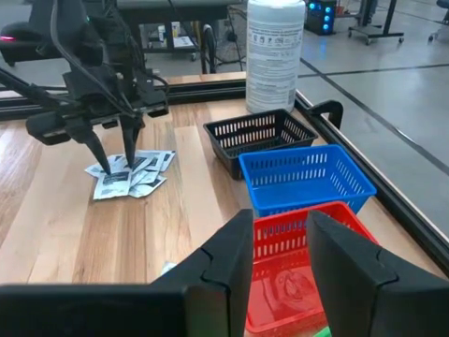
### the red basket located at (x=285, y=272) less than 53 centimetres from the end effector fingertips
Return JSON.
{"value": true}

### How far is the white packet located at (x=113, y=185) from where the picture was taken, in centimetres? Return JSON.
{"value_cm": 44.3}

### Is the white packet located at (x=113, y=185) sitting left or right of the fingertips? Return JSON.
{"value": "left"}

